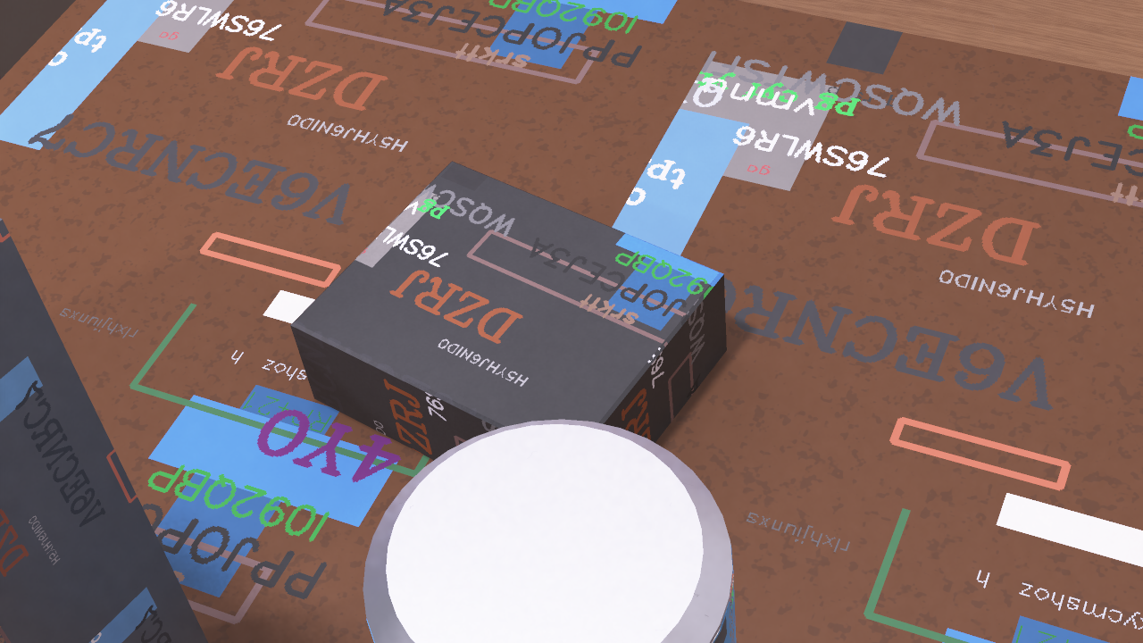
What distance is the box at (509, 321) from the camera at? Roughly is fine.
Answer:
41 centimetres
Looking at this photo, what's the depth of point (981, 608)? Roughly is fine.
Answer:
38 centimetres
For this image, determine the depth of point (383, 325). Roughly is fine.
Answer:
41 centimetres
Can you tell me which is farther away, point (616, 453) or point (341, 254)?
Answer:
Point (341, 254)
